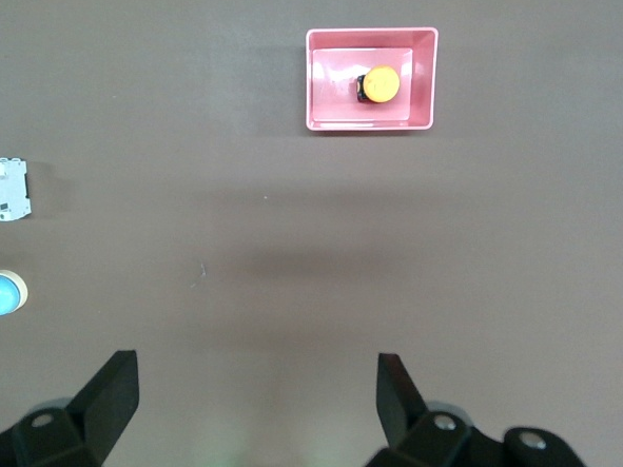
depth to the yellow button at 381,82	44 centimeters
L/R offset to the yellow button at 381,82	right: 11 centimeters
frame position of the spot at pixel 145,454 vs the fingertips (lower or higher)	lower
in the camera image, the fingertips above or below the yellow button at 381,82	below
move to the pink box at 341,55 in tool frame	right: 8 centimeters, up: 22 centimeters and forward: 37 centimeters
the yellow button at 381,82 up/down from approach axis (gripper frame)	up: 17 centimeters
